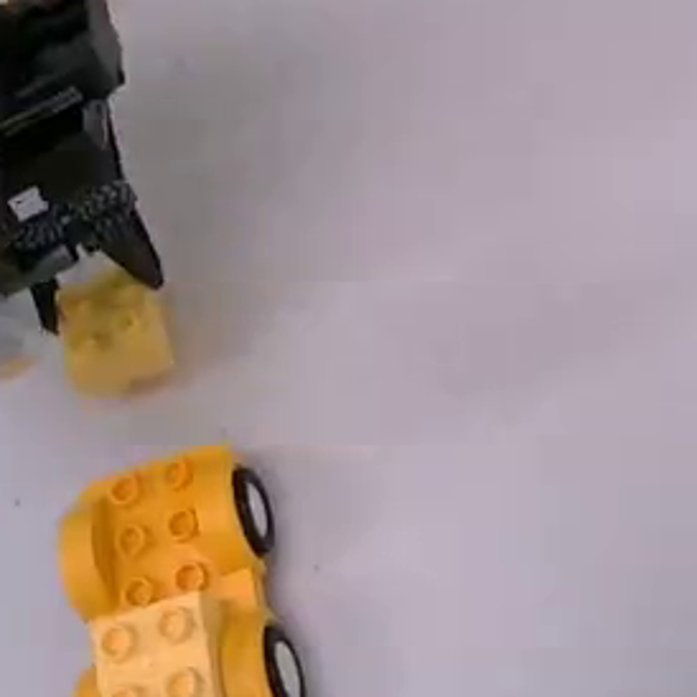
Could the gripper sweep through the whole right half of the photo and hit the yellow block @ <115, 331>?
no
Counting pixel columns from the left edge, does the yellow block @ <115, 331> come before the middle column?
yes
